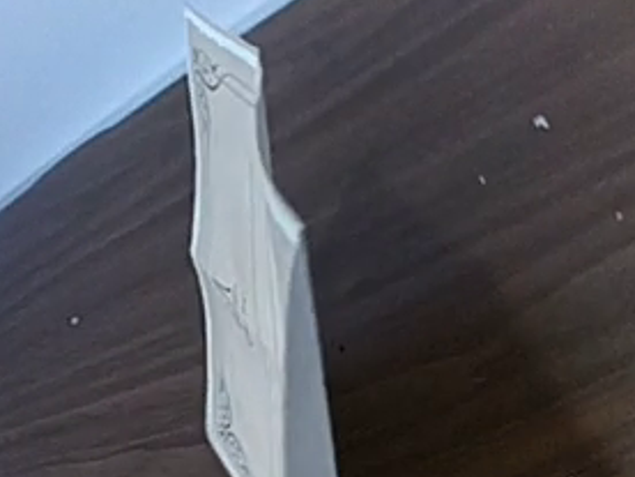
which one closer to camera, the surface at (597, 250) or the surface at (334, 374)?
a: the surface at (597, 250)
b: the surface at (334, 374)
a
Estimate how far from the lens the surface at (564, 77) is.
a: 0.57 m
b: 0.30 m
b
Q: distance between the surface at (164, 208) and the surface at (125, 171)?
a: 0.09 m
b: 0.06 m
b
How far does the camera sit from the surface at (274, 169)?
a: 0.23 m
b: 0.38 m
b
Estimate how far from the lens the surface at (125, 171) is.
a: 0.47 m
b: 1.24 m
c: 0.76 m
d: 0.29 m
a
How much distance separates the camera from the surface at (104, 61)?
a: 0.49 m
b: 0.22 m
c: 0.10 m
a
If I drew a straight line from the surface at (274, 169) to the surface at (334, 374), how long would it be?
a: 0.08 m
b: 0.12 m
b
Looking at this photo, what's the depth of the surface at (164, 208)?
a: 0.22 m
b: 0.43 m
b
